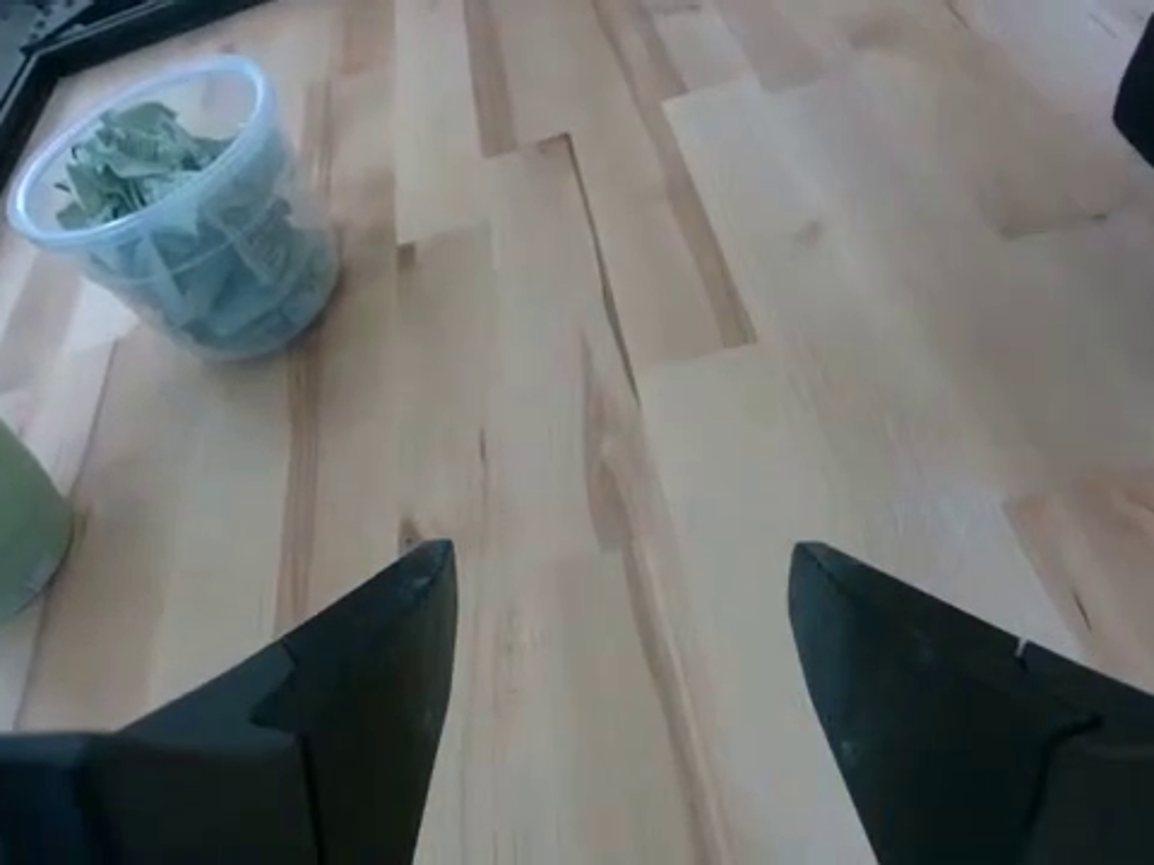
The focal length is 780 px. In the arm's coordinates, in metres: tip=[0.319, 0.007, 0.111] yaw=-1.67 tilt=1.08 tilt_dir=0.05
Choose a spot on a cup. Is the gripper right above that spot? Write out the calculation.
Cup: pixel (174, 198)
Spot straight below the gripper: (717, 796)
Error right in the picture ≈ -0.142 m
Error up in the picture ≈ 0.166 m
Picture right, in the arm's axes = (cos(yaw), sin(yaw)) = (cos(-1.67), sin(-1.67)) = (-0.099, -0.995)
Picture up, in the arm's axes = (-sin(yaw), cos(yaw)) = (0.995, -0.099)
Move = error right × picture right + error up × picture up = -0.142 × (-0.099, -0.995) + 0.166 × (0.995, -0.099) = (0.179, 0.125) m
Target = tip + move = (0.319, 0.007) + (0.179, 0.125) = (0.498, 0.132) m
Distance to move = √(0.179² + 0.125²) = 0.218 m
Lined up (within 0.02 m)? 0.218 ≥ 0.02, so no
